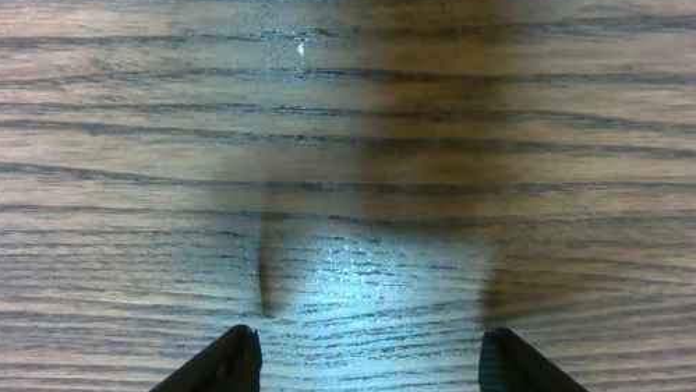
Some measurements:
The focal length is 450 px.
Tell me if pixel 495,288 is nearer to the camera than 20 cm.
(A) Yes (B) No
A
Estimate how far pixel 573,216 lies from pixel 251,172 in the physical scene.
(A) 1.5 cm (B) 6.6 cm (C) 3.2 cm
B
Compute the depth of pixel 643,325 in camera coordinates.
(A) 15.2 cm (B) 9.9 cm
B
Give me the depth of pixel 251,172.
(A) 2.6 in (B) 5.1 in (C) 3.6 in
C
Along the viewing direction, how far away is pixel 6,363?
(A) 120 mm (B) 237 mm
A
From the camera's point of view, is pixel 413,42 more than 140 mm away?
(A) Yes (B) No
B
